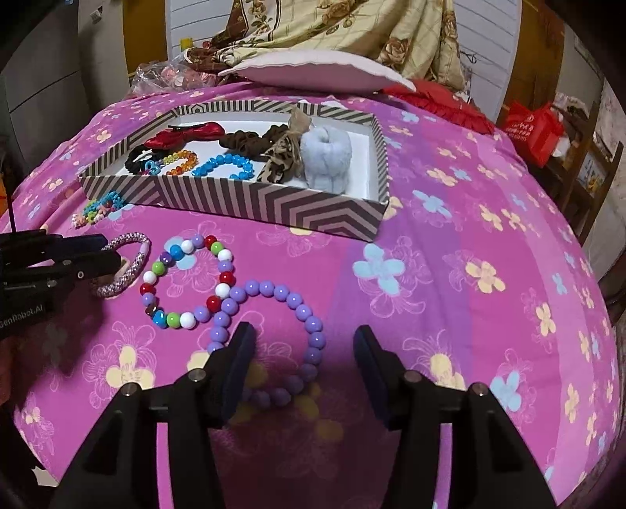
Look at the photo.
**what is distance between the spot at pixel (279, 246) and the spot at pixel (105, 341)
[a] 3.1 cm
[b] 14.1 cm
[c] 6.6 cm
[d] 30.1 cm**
[b] 14.1 cm

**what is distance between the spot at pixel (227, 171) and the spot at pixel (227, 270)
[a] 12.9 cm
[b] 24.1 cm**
[a] 12.9 cm

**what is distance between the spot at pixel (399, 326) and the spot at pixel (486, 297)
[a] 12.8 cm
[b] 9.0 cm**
[b] 9.0 cm

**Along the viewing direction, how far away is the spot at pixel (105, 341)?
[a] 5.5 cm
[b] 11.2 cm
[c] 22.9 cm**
[b] 11.2 cm

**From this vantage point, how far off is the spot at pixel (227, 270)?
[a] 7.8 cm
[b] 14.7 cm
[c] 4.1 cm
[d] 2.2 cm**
[b] 14.7 cm

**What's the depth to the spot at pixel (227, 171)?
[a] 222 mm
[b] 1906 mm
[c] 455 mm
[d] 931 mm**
[a] 222 mm

